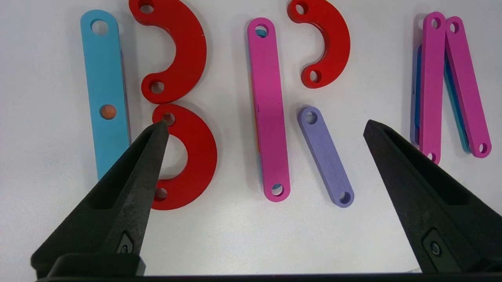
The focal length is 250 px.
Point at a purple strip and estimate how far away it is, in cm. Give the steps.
Location: (326, 156)
Opposite edges: (305, 107), (347, 207)
Apparent size = sqrt((347 - 305)**2 + (207 - 107)**2) = 108 px
True size ~ 8.8 cm
Depth = focal length * true size / apparent size = 250 * 8.8 / 108 = 20.4 cm
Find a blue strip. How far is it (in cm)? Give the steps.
Location: (104, 93)
Opposite edges: (88, 95), (124, 91)
Apparent size = sqrt((124 - 88)**2 + (95 - 91)**2) = 36 px
True size ~ 2.1 cm
Depth = focal length * true size / apparent size = 250 * 2.1 / 36 = 14.6 cm
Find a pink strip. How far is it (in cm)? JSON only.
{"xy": [269, 110], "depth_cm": 18.3}
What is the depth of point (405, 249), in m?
0.228
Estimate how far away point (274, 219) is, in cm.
19.7
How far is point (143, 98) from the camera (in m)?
0.170
